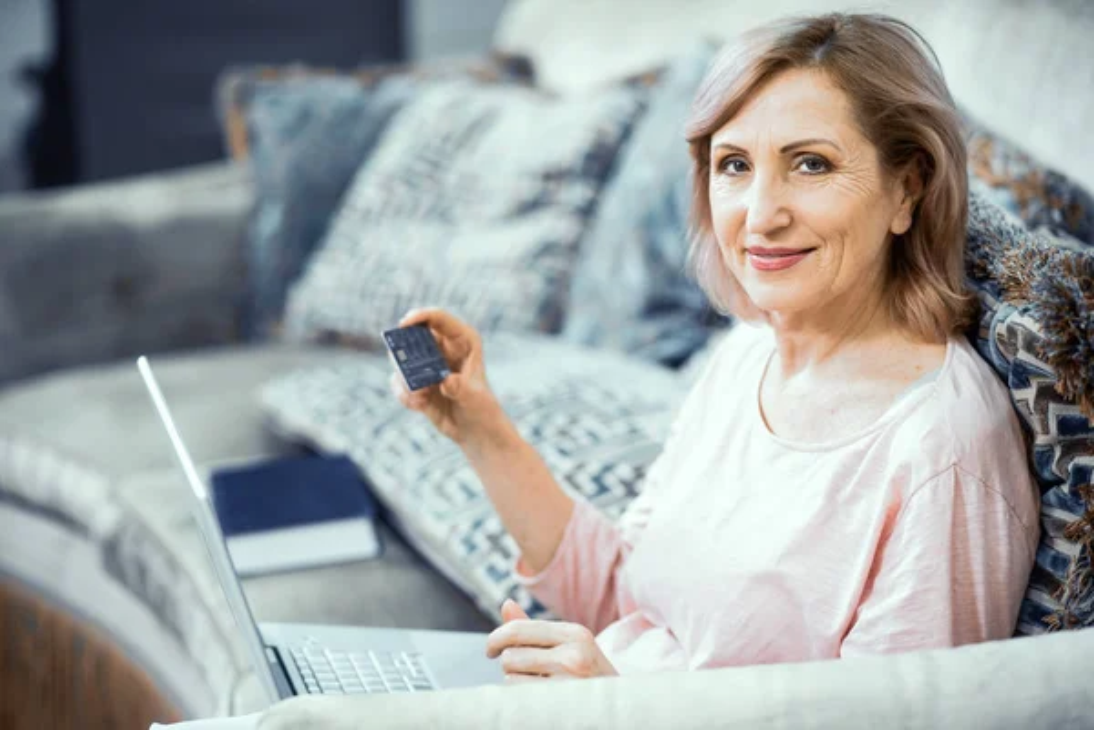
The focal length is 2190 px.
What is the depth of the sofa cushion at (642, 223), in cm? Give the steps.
Endpoints: (712, 45), (634, 356)
True size: about 35.5 cm
Size in the image = sqrt((712 - 634)^2 + (356 - 45)^2) = 321 px
Distance = focal length * true size / size in the image = 2190 * 35.5 / 321 = 242.2 cm
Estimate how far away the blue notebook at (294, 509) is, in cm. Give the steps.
Endpoints: (217, 525), (373, 501)
True size: about 15.9 cm
Size in the image = sqrt((373 - 217)^2 + (525 - 501)^2) = 158 px
Distance = focal length * true size / size in the image = 2190 * 15.9 / 158 = 220.4 cm
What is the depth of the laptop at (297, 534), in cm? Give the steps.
Endpoints: (137, 362), (501, 679)
True size: about 38.9 cm
Size in the image = sqrt((501 - 137)^2 + (679 - 362)^2) = 483 px
Distance = focal length * true size / size in the image = 2190 * 38.9 / 483 = 176.4 cm
